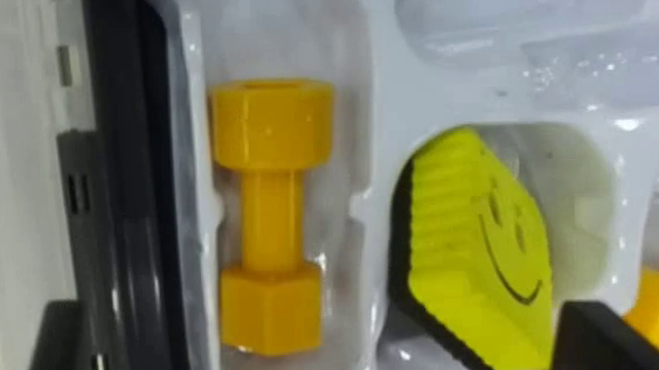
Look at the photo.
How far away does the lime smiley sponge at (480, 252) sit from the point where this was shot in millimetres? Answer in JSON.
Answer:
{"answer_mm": 223}
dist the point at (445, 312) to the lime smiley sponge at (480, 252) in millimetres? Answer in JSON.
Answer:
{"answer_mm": 17}
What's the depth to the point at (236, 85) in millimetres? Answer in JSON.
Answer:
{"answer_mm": 212}
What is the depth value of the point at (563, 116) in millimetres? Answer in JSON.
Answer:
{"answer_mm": 235}
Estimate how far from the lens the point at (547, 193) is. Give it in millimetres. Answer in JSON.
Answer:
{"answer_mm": 250}
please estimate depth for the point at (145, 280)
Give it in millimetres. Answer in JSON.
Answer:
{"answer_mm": 211}
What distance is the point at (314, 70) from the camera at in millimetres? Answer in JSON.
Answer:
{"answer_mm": 220}
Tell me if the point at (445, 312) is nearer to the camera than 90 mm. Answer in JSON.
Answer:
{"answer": false}
